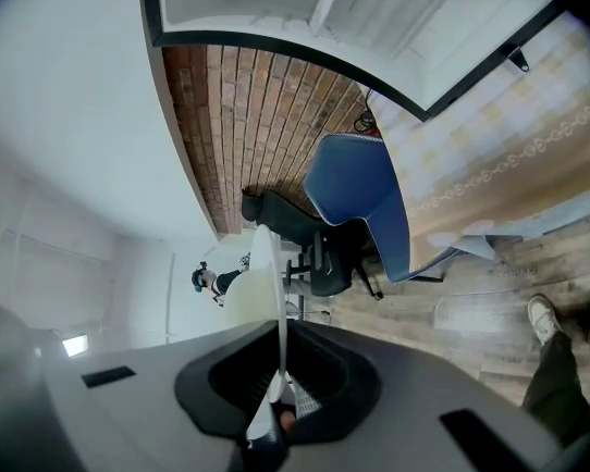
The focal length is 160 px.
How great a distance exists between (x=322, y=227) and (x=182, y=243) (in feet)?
7.078

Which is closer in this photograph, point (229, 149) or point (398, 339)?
point (229, 149)

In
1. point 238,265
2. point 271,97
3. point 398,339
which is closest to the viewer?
point 271,97

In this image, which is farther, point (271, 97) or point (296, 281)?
point (296, 281)

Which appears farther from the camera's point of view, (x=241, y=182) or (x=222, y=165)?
(x=241, y=182)

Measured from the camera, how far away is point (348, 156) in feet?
1.890

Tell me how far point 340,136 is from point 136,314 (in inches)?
121.72

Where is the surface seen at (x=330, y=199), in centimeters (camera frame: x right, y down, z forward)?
(16.4, -16.8, 74.8)

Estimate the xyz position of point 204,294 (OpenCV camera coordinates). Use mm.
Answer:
(-1325, 858, 2127)

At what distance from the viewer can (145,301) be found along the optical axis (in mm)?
1749

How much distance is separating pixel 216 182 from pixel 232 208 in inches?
17.87

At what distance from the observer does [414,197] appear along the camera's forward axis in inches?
11.75

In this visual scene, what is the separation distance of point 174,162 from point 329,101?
0.777m

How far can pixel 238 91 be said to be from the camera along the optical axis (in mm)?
504

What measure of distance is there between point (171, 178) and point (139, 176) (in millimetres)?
213

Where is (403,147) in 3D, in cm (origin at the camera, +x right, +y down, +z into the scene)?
(24.8, -20.0, 31.6)

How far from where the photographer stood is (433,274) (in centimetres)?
80.2

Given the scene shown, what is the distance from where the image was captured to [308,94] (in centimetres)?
53.8

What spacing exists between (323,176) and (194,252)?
2301 millimetres

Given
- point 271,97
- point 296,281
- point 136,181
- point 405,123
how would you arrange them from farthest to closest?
point 296,281 > point 136,181 > point 271,97 > point 405,123

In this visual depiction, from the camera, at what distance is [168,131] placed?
490 millimetres

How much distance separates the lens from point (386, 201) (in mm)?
738

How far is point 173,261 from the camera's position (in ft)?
6.750
